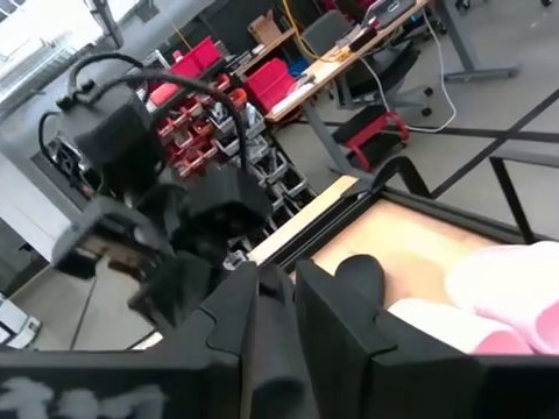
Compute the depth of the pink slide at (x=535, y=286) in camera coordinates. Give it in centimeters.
29 cm

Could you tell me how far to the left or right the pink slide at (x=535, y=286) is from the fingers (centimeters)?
right by 22 cm

